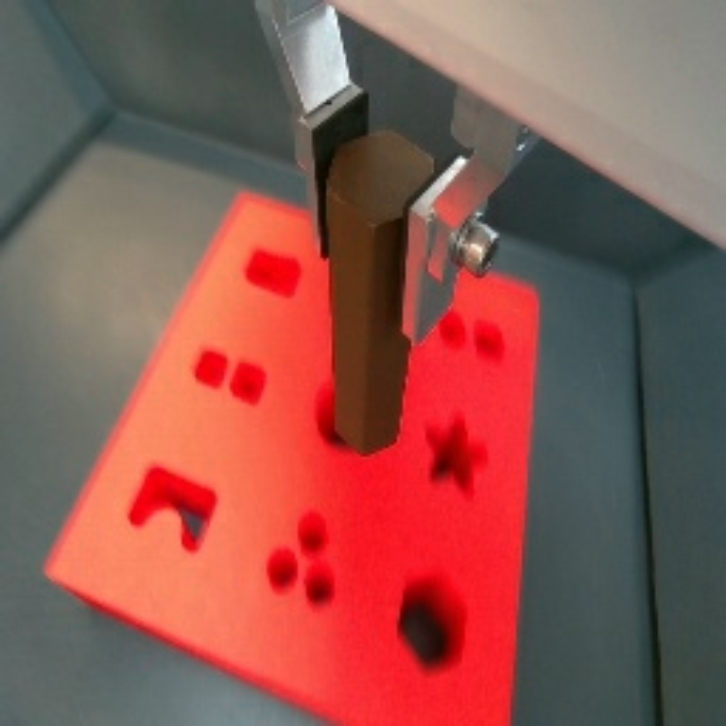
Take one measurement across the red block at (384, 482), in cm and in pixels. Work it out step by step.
Physical span ≈ 22.9 cm
Edges: (147, 371), (519, 546)
Span in pixels = √((519 − 147)² + (546 − 371)²) = 411 px
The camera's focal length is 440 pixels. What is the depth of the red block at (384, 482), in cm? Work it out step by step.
Depth = focal length × physical span / span in pixels = 440 × 22.9 / 411 = 24.5 cm
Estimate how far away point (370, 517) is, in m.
0.238
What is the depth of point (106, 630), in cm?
25.2
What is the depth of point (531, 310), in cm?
30.9
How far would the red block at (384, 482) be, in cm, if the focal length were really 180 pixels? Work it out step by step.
Depth = focal length × physical span / span in pixels = 180 × 22.9 / 411 = 10.0 cm
